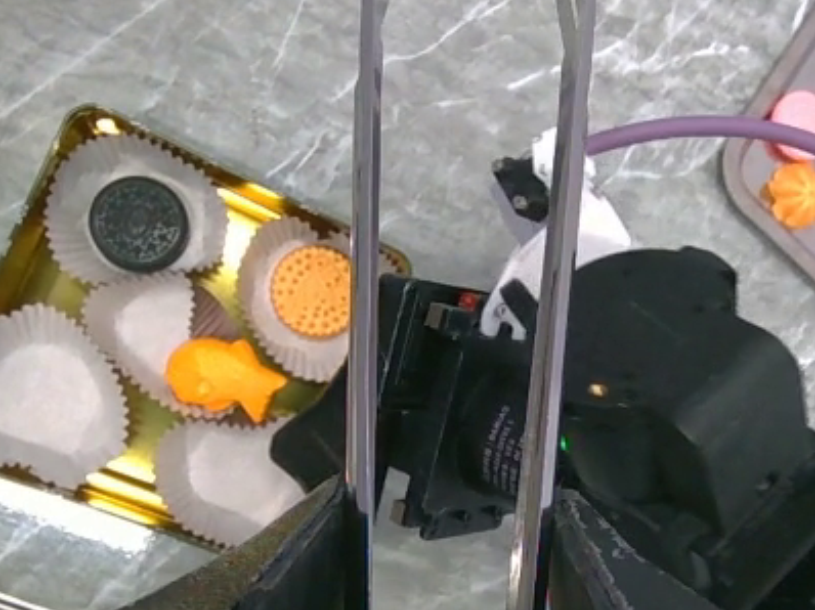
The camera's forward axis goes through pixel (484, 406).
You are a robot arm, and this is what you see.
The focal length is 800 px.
> Assuming the axes x right, y down, z forward, what is the location of the round orange biscuit in cm relative to the camera?
[-8.9, -6.1, 41.9]
